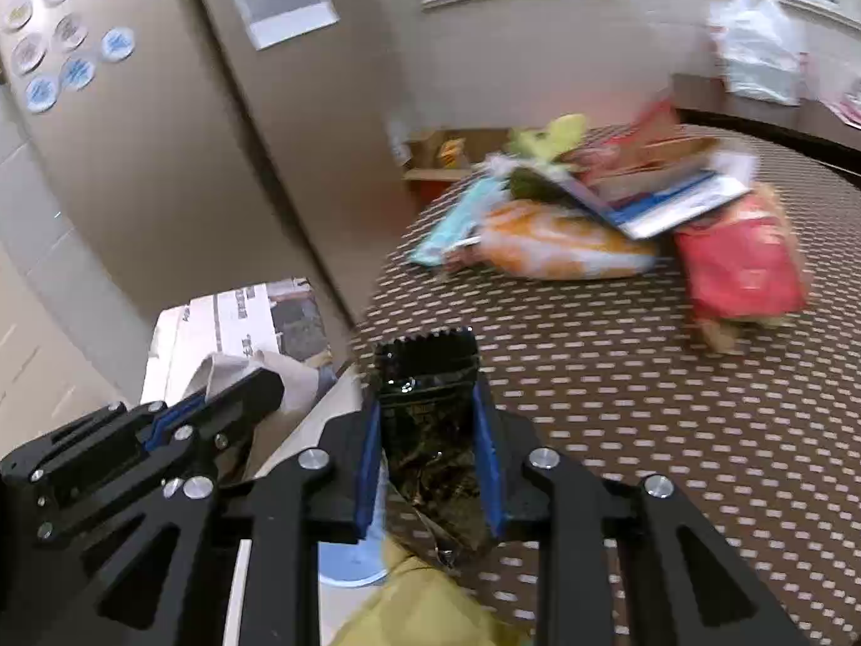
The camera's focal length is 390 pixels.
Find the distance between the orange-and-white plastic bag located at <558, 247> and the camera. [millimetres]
roughly 219 millimetres
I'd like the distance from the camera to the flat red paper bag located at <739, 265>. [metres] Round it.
roughly 0.16 metres
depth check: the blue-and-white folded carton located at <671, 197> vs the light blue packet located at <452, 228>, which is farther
the light blue packet
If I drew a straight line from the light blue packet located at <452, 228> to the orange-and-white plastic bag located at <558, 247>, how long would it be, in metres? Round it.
roughly 0.12 metres
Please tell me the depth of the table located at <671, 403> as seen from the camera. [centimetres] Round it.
roughly 16 centimetres
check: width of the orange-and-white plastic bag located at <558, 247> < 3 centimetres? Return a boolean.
false
